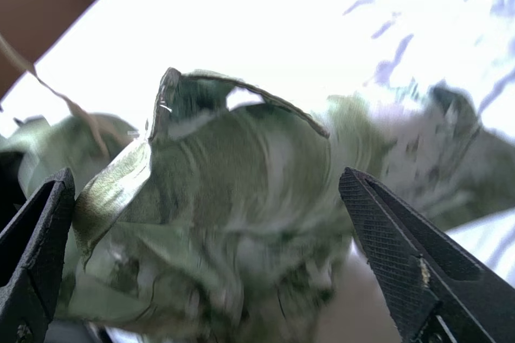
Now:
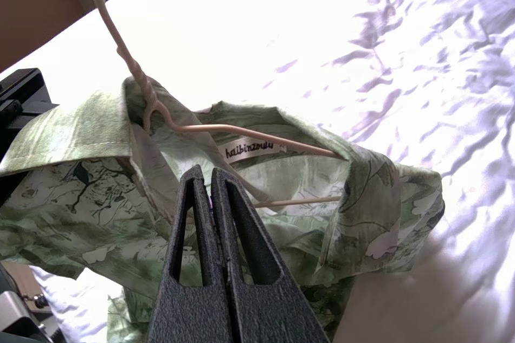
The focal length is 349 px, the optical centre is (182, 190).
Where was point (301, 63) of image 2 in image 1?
out of view
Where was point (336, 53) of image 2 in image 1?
out of view
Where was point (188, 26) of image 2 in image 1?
out of view
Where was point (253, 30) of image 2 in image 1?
out of view
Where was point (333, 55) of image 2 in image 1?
out of view
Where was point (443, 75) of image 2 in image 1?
out of view
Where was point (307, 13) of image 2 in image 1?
out of view
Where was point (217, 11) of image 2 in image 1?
out of view
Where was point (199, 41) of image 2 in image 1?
out of view
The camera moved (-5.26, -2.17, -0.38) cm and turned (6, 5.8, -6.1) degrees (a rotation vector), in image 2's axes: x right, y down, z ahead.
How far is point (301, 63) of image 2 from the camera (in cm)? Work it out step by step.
Match in image 1: out of view, so can't triangulate
Estimated depth ≈ 62.8 cm
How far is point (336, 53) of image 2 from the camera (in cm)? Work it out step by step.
Match in image 1: out of view, so can't triangulate
Estimated depth ≈ 62.2 cm
